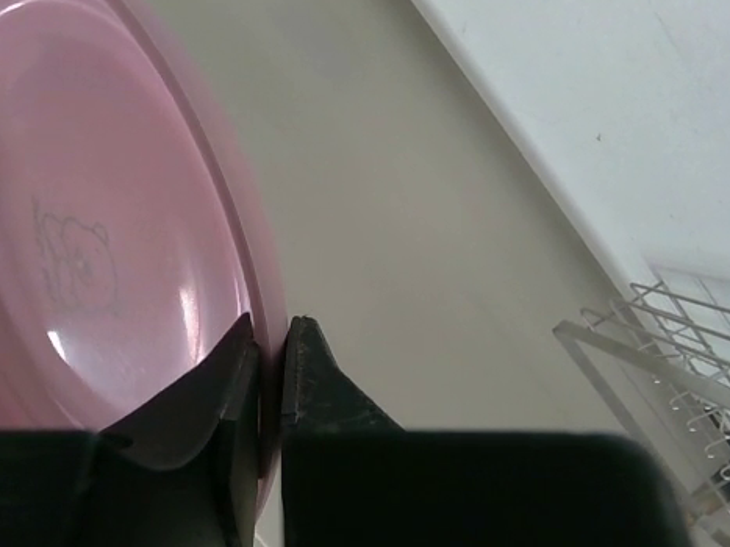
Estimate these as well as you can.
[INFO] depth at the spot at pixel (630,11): 40 cm.
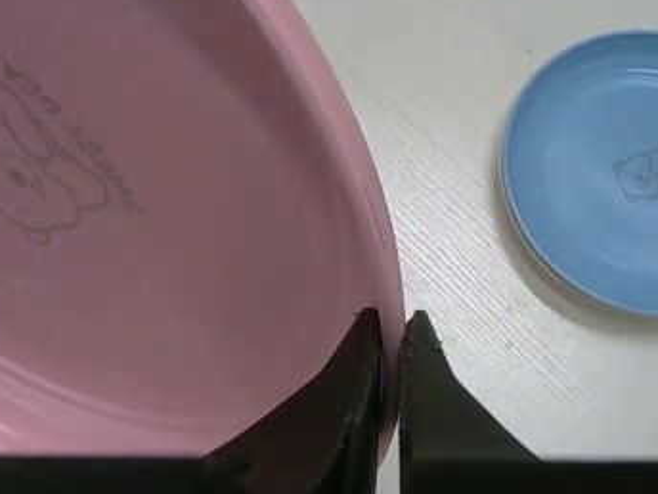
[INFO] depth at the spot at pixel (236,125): 15 cm.
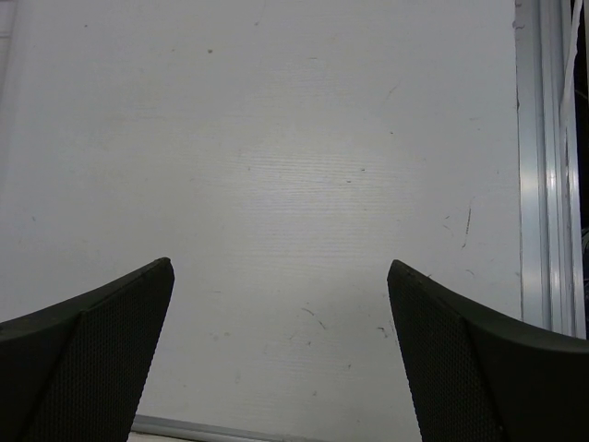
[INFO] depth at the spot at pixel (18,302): 49 cm.
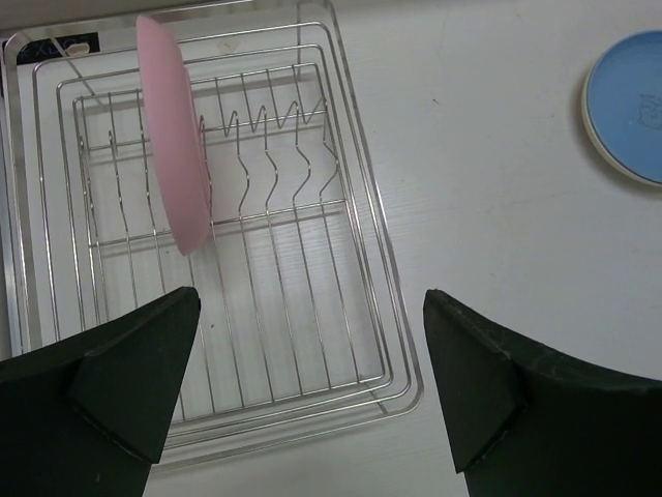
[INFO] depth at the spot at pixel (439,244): 47 cm.
